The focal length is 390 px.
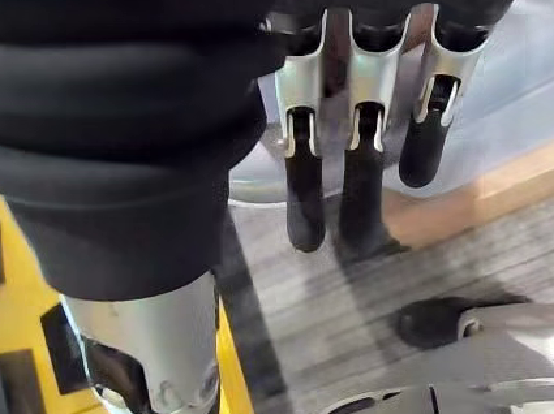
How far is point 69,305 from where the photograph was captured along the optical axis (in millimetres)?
77

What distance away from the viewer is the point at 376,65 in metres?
0.101

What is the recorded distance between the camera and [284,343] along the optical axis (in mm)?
651

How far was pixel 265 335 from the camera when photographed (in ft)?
2.193

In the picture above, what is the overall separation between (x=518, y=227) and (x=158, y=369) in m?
0.580

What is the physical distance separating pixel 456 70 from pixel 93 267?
9.1cm

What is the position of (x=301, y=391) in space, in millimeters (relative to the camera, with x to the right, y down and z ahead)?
(41, 296, 624)

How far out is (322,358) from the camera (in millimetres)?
621

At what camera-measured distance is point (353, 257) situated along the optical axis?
0.631m

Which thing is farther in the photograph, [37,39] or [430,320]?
[430,320]

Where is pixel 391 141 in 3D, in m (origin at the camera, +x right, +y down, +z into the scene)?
(0.037, -0.021, 0.125)

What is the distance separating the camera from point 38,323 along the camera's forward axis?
1.861 feet

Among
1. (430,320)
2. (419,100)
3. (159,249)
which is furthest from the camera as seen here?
(430,320)

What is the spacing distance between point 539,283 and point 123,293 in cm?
59.2

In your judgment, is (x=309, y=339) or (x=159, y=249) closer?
(x=159, y=249)

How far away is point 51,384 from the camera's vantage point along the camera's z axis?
0.535 metres

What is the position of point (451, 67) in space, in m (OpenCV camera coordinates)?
(0.043, -0.034, 0.095)

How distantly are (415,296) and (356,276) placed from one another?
9.4cm

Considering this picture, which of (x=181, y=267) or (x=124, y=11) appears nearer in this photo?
(x=124, y=11)

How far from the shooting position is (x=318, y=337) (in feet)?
2.066

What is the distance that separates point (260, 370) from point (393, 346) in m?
0.227

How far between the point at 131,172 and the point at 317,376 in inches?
24.89

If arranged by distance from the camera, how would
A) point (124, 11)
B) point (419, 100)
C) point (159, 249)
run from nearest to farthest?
1. point (124, 11)
2. point (159, 249)
3. point (419, 100)
